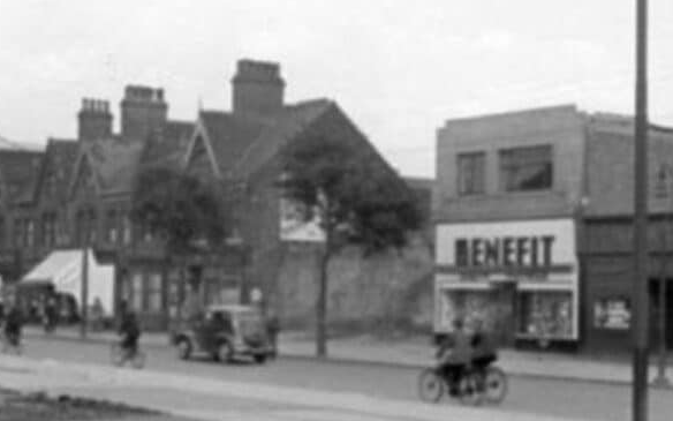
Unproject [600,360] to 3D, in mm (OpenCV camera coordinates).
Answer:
(9024, 5128, 51574)

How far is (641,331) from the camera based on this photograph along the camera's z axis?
2466 cm

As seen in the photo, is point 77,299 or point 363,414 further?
point 77,299

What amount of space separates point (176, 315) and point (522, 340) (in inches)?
782

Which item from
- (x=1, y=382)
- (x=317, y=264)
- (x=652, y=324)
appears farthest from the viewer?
(x=317, y=264)

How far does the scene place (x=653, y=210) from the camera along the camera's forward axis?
5112cm

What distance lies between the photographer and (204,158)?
7101 cm

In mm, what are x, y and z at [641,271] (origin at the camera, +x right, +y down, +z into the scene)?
(5017, 1012, 24965)

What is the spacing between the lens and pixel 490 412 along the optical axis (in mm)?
27059

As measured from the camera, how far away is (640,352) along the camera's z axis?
2442 centimetres

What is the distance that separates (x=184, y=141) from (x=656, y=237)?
1320 inches

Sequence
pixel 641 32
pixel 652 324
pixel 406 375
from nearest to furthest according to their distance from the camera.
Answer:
1. pixel 641 32
2. pixel 406 375
3. pixel 652 324

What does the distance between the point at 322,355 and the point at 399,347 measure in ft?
29.8

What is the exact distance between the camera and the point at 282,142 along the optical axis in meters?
69.0

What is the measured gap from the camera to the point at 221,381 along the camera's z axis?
34.3 meters

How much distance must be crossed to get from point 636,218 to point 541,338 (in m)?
30.5

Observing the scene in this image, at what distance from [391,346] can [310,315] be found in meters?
8.83

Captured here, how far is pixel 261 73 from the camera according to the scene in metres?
75.4

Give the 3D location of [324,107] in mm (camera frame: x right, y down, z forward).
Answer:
(-578, -4832, 70559)

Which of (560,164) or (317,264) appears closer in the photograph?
(560,164)

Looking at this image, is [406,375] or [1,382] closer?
[1,382]

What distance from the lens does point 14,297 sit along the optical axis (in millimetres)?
72059

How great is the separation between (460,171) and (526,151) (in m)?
3.91
